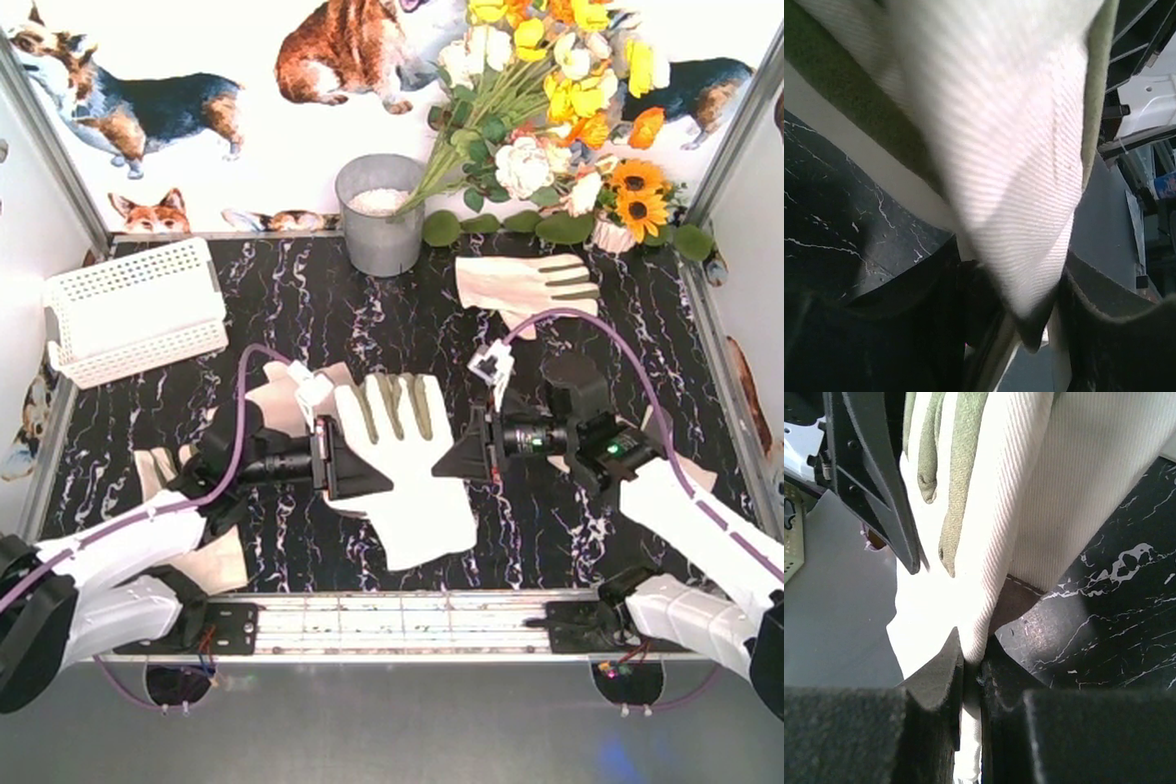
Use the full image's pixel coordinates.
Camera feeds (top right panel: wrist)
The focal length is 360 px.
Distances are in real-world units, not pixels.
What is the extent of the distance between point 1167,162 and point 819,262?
1.30 metres

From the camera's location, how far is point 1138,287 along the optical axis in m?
0.77

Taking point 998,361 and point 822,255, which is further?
point 822,255

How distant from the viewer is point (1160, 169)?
1195 millimetres

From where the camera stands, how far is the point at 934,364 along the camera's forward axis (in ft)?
0.27

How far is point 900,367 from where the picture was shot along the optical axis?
0.204 feet

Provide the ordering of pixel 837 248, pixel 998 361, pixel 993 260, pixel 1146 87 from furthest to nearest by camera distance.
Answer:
1. pixel 1146 87
2. pixel 837 248
3. pixel 998 361
4. pixel 993 260

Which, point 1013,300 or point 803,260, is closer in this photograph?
point 1013,300

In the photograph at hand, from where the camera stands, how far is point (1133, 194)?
0.92 metres

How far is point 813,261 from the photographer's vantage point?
253 millimetres

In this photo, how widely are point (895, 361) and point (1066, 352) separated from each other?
4.9cm

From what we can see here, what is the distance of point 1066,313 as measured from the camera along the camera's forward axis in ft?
0.30

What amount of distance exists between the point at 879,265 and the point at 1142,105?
1.086 feet

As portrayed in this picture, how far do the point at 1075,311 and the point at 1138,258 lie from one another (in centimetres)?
84.1

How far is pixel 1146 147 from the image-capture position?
3.529 feet

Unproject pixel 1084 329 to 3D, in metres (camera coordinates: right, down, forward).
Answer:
(0.020, 0.025, 0.068)

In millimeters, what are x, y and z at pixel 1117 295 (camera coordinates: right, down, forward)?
(30, 22, 77)
